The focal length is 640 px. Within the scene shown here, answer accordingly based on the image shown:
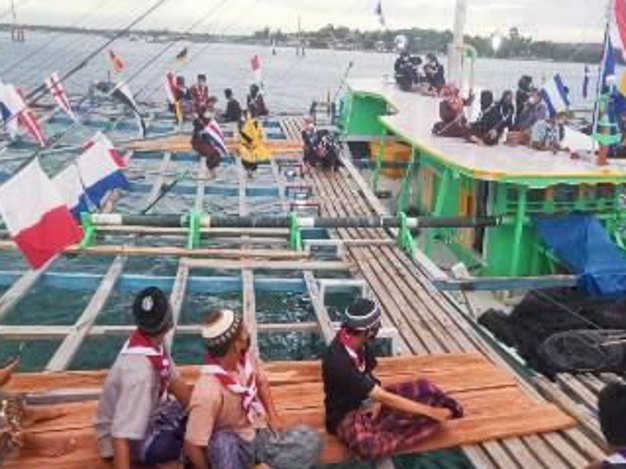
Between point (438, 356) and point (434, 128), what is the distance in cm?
665

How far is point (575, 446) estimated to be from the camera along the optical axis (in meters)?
5.36

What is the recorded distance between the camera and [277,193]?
16.6 meters

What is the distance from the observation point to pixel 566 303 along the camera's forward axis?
9058mm

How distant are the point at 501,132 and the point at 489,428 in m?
8.04

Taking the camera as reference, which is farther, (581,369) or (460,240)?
(460,240)

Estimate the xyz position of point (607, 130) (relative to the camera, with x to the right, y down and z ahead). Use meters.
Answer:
(5.48, -1.96, 11.25)

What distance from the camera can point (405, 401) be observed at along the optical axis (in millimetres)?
5137

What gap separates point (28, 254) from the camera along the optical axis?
21.8ft

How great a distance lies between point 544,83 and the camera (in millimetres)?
11320

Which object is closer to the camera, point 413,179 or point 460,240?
point 460,240

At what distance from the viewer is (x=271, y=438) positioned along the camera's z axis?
5.06m

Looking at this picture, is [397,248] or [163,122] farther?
[163,122]

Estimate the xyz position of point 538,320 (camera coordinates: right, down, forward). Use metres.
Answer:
(3.20, 1.23, 8.65)

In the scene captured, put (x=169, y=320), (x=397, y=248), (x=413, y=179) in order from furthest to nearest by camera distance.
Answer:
(x=413, y=179), (x=397, y=248), (x=169, y=320)

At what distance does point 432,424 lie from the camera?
214 inches

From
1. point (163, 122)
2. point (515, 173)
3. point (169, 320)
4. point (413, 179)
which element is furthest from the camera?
point (163, 122)

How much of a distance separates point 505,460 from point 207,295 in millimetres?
7838

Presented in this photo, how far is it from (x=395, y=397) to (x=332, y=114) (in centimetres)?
2596

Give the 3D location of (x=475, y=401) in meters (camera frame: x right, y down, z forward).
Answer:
(1.63, 1.67, 6.15)

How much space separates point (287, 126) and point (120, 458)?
23.6 m

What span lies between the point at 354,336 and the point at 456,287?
4515 millimetres

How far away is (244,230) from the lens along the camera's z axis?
1140cm
